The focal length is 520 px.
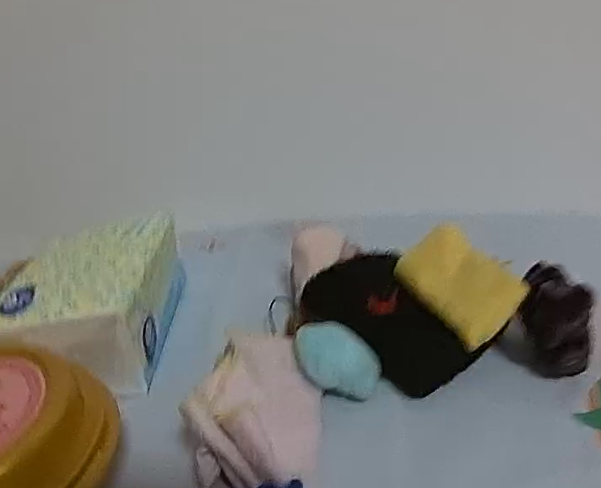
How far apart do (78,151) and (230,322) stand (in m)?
0.210

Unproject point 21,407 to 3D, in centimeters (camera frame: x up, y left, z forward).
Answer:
(-5.2, 9.6, 15.4)

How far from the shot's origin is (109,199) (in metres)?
0.415

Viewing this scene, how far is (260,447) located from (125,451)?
7.2 cm

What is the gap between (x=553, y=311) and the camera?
21.2cm

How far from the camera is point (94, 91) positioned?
1.230ft

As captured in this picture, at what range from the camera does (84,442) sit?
0.507 feet

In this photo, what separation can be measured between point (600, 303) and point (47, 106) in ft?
1.385

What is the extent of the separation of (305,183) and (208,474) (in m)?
0.286

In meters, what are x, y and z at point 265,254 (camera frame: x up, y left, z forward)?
(-0.008, 0.025, 0.383)

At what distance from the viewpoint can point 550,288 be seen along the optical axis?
0.220 metres

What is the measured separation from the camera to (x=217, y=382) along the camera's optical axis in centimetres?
19.3

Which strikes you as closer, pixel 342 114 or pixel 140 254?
pixel 140 254

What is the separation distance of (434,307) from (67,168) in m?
0.313

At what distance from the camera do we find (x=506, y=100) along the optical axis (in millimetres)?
393

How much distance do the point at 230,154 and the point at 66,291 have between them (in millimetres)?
198

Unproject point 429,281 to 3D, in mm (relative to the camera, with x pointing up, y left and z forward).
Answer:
(-16, -61, 244)

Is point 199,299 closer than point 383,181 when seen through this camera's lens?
Yes

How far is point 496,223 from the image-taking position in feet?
1.377

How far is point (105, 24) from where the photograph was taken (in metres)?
0.353

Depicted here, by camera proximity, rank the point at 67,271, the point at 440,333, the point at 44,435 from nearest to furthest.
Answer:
the point at 44,435 → the point at 440,333 → the point at 67,271

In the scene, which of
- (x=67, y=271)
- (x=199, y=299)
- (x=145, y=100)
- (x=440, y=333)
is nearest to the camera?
(x=440, y=333)

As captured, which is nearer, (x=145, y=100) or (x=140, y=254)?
(x=140, y=254)
